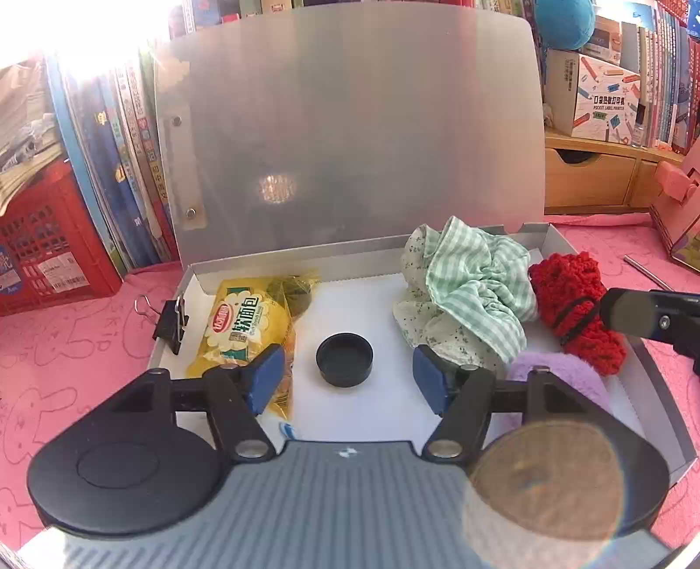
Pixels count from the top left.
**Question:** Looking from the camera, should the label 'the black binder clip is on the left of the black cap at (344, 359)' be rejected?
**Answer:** no

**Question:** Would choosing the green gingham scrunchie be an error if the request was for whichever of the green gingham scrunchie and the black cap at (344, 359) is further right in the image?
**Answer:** no

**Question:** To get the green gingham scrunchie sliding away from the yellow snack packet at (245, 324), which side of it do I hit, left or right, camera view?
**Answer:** left

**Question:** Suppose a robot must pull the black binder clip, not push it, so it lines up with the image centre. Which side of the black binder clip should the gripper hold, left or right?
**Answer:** right

